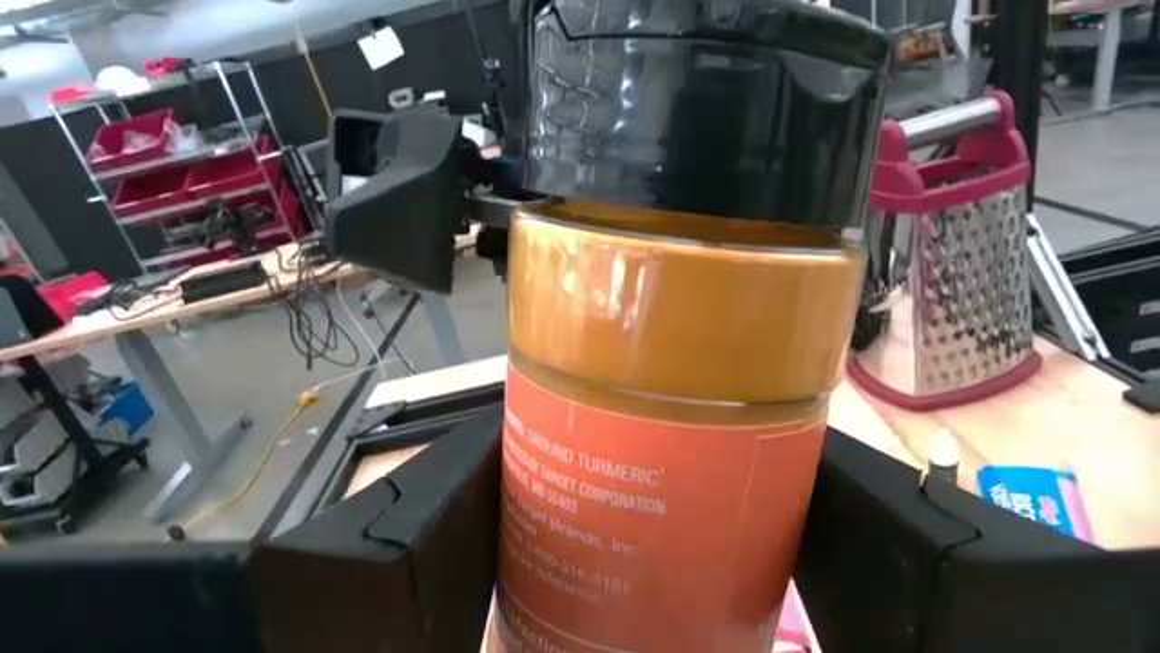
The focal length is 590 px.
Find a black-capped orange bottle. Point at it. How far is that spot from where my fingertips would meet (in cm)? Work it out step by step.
Where the fingertips would meet: pixel (639, 434), depth ≈ 11.0 cm
Black-capped orange bottle: pixel (698, 118), depth ≈ 6.2 cm
Ahead = object depth − fingertip depth = 6.2 − 11.0 = -4.8 cm
Right of the fingertips ≈ 0.2 cm
Down from the fingertips ≈ -4.1 cm
Distance = √(ahead² + right² + down²) = √((-4.8)² + 0.2² + (-4.1)²) = 6.3 cm
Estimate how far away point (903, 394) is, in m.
0.533
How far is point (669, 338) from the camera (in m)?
0.063
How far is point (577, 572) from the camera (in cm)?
7.2
